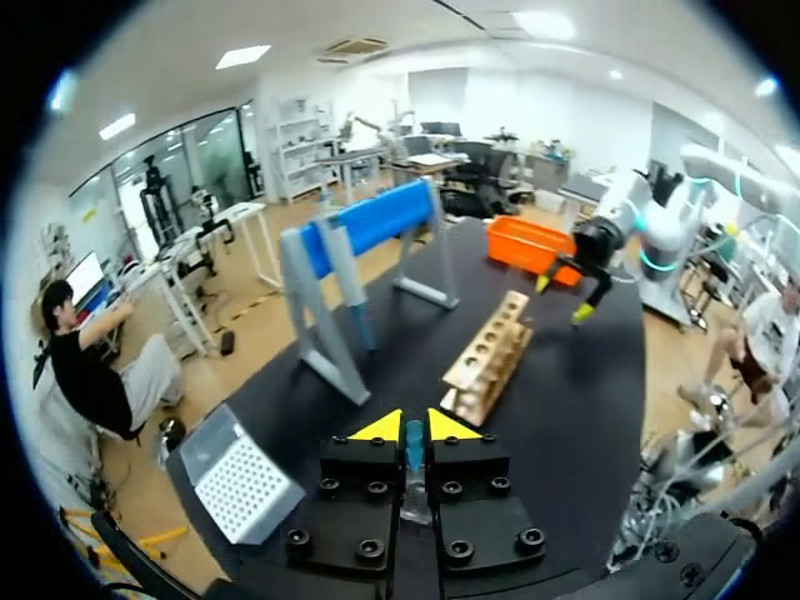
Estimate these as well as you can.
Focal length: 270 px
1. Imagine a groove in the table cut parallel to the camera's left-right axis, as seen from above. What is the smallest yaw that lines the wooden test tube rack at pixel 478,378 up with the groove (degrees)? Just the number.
51
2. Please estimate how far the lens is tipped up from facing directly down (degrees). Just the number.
51
